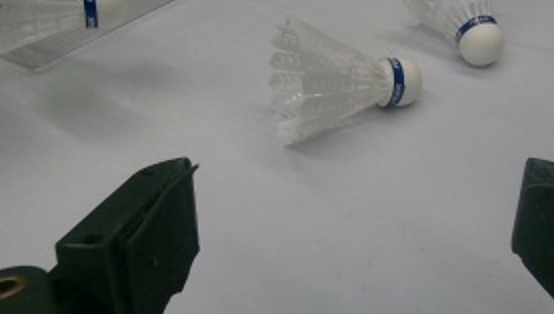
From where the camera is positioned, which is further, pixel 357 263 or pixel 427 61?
pixel 427 61

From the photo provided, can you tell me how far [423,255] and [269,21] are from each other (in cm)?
25.1

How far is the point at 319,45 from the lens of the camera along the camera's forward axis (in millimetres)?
208

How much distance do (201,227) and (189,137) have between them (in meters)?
0.070

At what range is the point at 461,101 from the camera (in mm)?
234

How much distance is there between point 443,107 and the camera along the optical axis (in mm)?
233

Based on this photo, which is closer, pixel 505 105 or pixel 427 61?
pixel 505 105

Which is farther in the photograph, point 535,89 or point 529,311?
point 535,89

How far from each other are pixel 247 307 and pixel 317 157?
0.086 m

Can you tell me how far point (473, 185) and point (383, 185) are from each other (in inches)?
1.57

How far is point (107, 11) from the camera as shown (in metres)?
0.253

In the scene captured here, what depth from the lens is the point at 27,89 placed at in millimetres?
325

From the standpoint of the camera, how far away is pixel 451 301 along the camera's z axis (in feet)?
0.480

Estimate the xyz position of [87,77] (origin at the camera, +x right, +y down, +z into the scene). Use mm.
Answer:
(-134, -57, 326)

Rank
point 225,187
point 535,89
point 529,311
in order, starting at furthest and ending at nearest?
point 535,89 → point 225,187 → point 529,311

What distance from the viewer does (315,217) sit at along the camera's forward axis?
188 mm

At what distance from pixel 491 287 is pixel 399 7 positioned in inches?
10.07

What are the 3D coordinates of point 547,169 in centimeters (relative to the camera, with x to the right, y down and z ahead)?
(5.7, 0.2, 8.6)

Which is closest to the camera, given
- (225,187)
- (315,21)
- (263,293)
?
(263,293)

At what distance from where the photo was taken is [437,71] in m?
0.262

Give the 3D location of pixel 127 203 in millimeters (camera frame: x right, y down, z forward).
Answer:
(-26, 8, 78)

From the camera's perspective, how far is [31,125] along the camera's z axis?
0.939 feet

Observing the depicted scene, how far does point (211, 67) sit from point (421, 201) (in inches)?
7.23
